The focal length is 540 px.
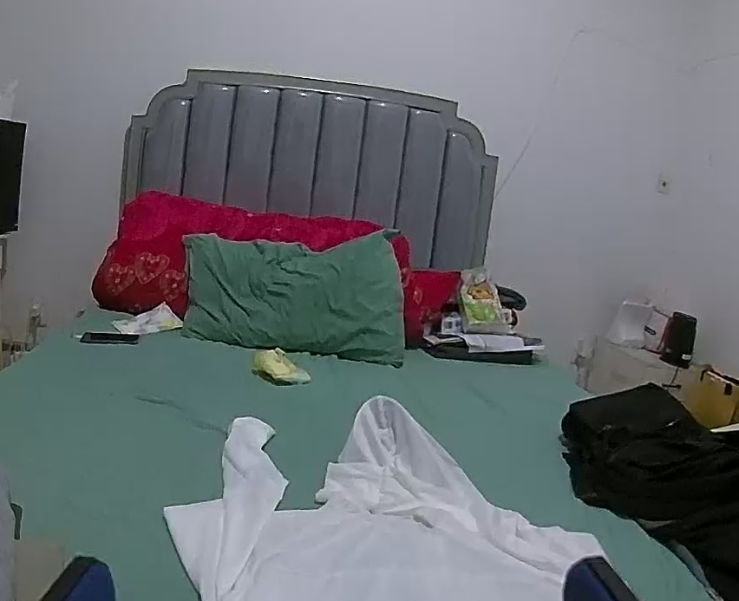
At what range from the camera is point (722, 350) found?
220.8 cm

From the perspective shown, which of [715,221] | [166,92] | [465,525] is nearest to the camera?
[465,525]

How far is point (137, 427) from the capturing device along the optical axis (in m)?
0.818

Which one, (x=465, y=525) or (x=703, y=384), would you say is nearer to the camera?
(x=465, y=525)

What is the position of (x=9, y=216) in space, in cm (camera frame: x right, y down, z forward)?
(-138.4, -39.8, 174.0)

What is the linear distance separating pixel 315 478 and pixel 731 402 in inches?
77.37

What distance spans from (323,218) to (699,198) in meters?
2.024

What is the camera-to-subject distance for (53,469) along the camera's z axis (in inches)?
25.02

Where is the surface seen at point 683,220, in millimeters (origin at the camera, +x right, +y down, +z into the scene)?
(1706, -509, 2549)

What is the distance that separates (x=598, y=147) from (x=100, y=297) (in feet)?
7.385

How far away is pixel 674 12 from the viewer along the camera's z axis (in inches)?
91.22

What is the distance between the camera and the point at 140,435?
79.0cm

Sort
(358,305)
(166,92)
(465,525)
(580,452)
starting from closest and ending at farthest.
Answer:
(465,525) → (580,452) → (358,305) → (166,92)

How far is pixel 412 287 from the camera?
1.674m

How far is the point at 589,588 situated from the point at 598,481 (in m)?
0.832

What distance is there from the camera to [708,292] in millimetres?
2339

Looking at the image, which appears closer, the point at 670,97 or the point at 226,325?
the point at 226,325

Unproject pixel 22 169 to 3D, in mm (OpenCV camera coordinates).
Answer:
(-1434, -627, 1878)

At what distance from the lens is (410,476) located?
2.412 feet

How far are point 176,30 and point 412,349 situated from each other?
5.314 ft

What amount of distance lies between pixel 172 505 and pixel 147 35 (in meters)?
2.013

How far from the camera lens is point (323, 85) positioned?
6.789ft

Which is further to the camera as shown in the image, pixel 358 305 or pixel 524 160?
pixel 524 160
